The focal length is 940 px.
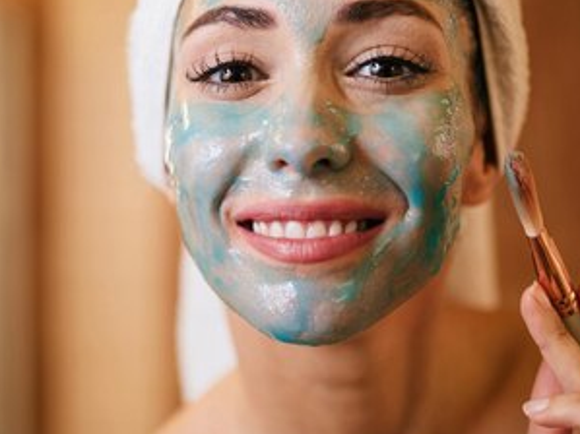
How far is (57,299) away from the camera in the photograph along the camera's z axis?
7.64 ft

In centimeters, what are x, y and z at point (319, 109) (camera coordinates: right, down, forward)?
(1, -5, 41)

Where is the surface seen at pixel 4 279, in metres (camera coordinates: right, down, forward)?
(-0.68, 0.15, 2.19)

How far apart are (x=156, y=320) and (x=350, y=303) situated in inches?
58.0

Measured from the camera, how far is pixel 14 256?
2.25 metres

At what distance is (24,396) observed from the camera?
2.22 m

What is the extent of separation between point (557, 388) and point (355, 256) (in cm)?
11

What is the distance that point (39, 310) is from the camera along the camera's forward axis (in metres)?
2.32

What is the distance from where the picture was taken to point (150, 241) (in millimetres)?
1914

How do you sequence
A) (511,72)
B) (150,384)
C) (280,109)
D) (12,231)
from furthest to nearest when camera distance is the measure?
(12,231)
(150,384)
(511,72)
(280,109)

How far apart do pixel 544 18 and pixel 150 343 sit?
129 centimetres

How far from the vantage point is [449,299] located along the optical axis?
2.03 feet

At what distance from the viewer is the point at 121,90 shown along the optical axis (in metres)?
0.79

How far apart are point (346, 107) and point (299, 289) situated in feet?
0.27

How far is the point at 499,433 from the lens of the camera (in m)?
0.55

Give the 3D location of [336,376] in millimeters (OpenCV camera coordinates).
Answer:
(25, 88, 523)

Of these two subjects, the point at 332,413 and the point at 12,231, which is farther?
the point at 12,231

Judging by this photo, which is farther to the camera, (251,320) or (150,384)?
(150,384)

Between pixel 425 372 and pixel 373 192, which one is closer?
pixel 373 192

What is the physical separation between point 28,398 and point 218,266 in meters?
1.92

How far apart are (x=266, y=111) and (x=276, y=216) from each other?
5 centimetres

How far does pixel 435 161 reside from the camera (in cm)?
43

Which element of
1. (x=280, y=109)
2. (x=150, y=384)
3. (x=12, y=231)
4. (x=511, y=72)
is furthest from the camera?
(x=12, y=231)
